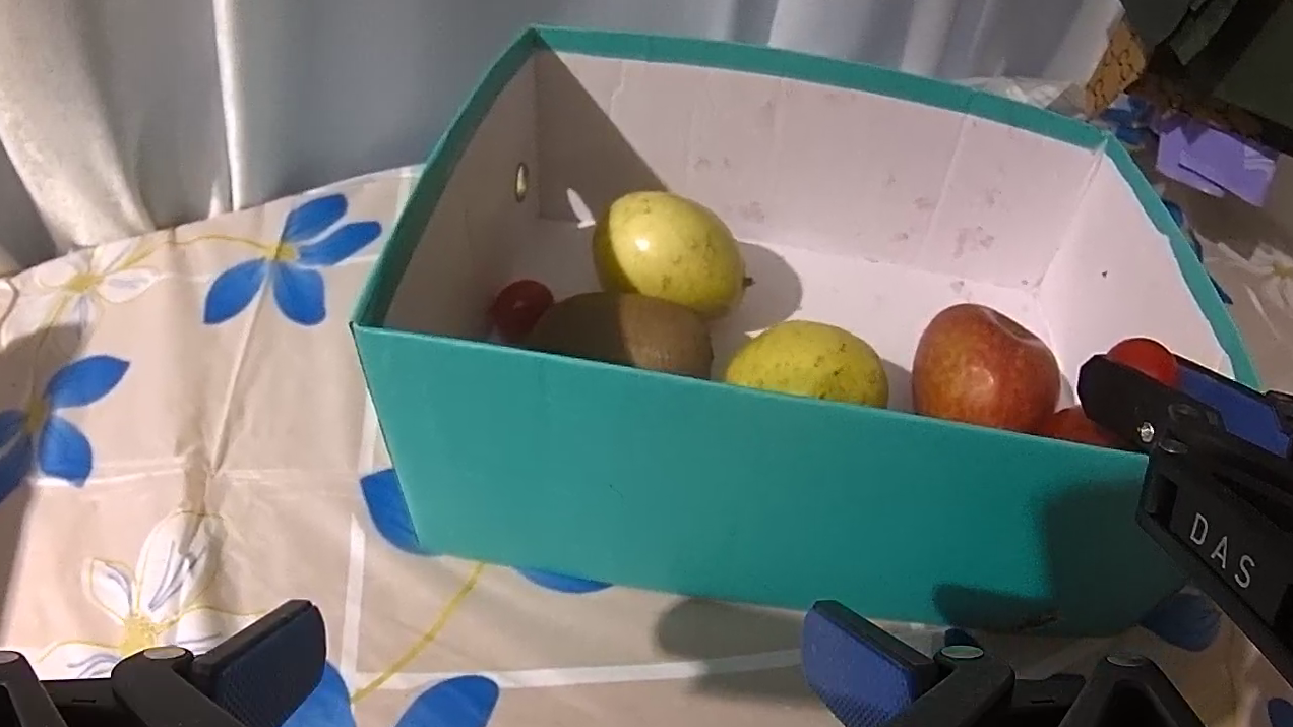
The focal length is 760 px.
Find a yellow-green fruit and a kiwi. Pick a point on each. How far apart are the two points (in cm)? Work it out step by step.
Yellow-green fruit: pixel (657, 245), depth ≈ 29.3 cm
Kiwi: pixel (645, 332), depth ≈ 28.1 cm
Difference across the image ≈ 3.7 cm
Depth difference = 29.3 - 28.1 = 1.2 cm
Total distance = √(difference across the image² + depth difference²) = √(3.7² + 1.2²) = 3.9 cm
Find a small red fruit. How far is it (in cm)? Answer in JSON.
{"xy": [520, 304], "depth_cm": 31.8}
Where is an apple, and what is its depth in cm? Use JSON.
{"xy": [984, 369], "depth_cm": 25.0}
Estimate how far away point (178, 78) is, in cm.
33.3
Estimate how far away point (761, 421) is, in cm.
17.7
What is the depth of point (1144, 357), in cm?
16.9
